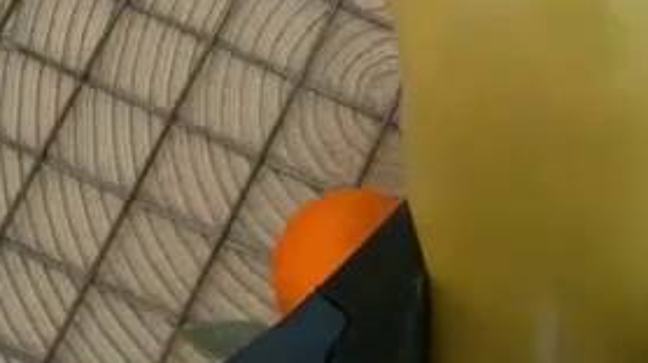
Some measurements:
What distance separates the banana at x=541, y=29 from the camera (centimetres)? approx. 6.9 centimetres
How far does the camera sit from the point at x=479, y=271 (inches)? approx. 3.1 inches
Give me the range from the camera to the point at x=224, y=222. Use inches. approx. 8.9 inches
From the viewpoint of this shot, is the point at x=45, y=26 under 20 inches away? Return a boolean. true
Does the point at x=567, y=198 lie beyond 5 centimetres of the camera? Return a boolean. true
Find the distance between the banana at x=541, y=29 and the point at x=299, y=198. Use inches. approx. 6.3 inches
